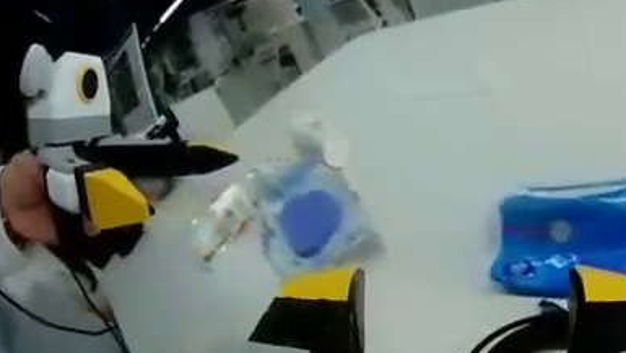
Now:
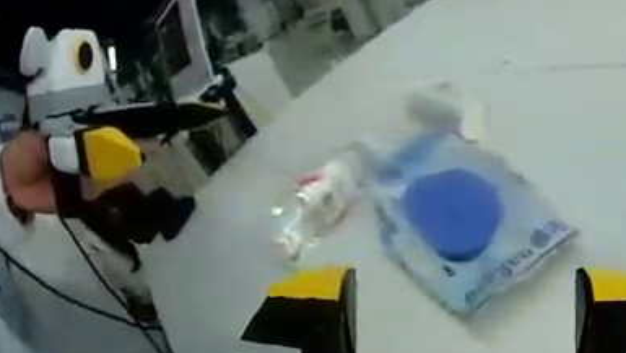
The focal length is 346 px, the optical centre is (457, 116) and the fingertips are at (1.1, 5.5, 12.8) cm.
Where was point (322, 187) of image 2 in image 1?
[224, 206]
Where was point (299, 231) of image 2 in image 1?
[211, 240]
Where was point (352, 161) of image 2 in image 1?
[248, 185]
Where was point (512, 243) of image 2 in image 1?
[336, 243]
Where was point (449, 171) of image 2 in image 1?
[313, 191]
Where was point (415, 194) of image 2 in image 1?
[289, 210]
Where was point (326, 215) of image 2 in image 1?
[230, 227]
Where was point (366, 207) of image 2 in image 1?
[257, 221]
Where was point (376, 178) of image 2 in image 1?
[266, 198]
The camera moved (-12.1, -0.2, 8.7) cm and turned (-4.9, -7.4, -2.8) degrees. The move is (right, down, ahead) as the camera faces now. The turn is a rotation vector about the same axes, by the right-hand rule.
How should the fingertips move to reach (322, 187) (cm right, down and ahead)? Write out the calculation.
Match in image 1: (224, 206)
Lens distortion: too large to triangulate
Depth by eye ≈ 32.1 cm
Right of the camera ≈ -13.4 cm
Down from the camera ≈ 7.1 cm
Offset = (right, down, depth) − fingertips = (-13.4, 7.1, 32.1) − (1.1, 5.5, 12.8) = (-14.5, 1.6, 19.3) cm
Between the fingers? no
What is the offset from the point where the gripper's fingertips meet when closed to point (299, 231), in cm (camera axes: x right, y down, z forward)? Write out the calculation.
Match in image 1: (211, 240)
Lens distortion: too large to triangulate
Depth by eye ≈ 30.1 cm
Right of the camera ≈ -15.5 cm
Down from the camera ≈ 11.3 cm
Offset = (right, down, depth) − fingertips = (-15.5, 11.3, 30.1) − (1.1, 5.5, 12.8) = (-16.6, 5.8, 17.3) cm
Between the fingers? no
